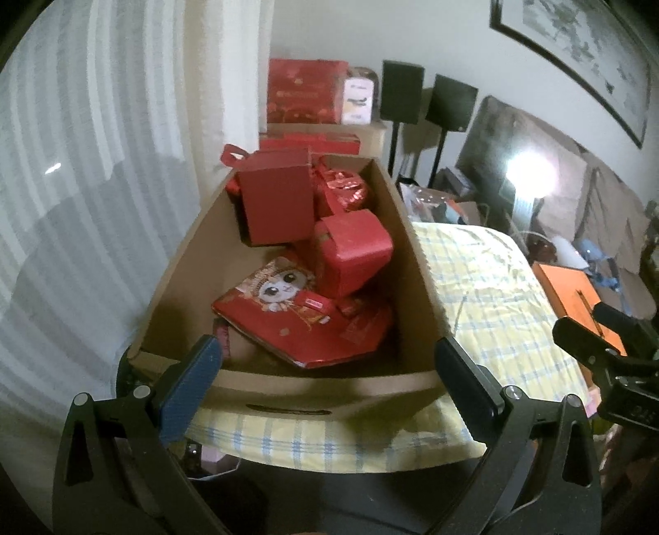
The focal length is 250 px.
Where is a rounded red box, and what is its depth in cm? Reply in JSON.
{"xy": [354, 247], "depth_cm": 23.9}
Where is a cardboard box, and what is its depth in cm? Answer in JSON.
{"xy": [420, 264], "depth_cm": 22.2}
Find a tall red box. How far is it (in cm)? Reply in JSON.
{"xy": [276, 198], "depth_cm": 32.9}
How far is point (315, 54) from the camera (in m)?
0.747
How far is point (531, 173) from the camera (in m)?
0.575
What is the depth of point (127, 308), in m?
0.379
